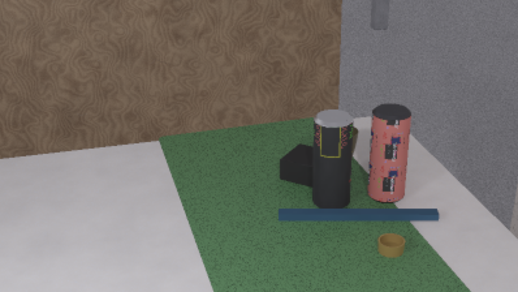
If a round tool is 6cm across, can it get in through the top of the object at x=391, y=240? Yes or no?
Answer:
No
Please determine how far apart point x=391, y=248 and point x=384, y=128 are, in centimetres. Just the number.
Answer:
17
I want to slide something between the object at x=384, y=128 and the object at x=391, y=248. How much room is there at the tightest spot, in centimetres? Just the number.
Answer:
10
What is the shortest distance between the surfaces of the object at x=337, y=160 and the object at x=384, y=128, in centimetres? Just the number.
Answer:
3
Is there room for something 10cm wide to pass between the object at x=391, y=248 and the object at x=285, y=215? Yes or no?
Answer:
No
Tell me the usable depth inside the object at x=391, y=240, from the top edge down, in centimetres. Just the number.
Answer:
1
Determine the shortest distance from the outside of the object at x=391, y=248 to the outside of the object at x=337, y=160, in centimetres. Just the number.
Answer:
10
